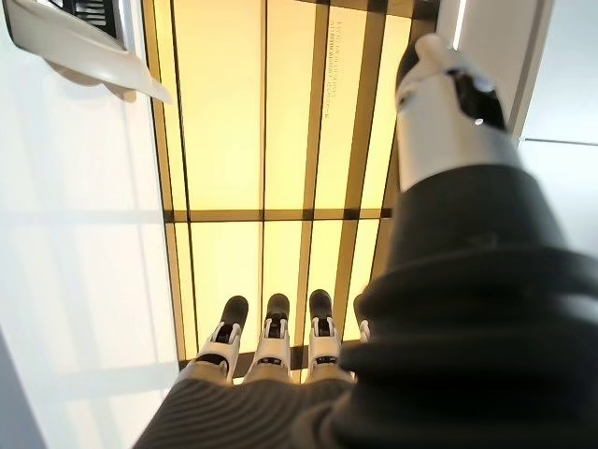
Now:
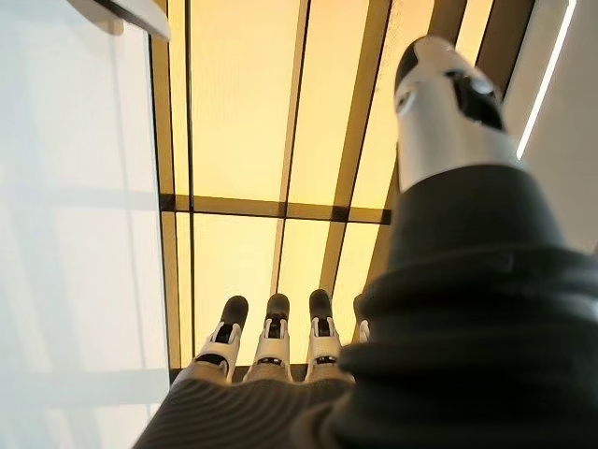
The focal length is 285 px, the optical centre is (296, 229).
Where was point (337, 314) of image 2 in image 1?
hidden
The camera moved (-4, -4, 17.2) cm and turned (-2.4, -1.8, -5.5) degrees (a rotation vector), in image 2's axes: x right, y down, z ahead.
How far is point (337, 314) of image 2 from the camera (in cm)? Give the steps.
Match in image 1: hidden, so can't triangulate
Depth by eye ≈ 85.3 cm
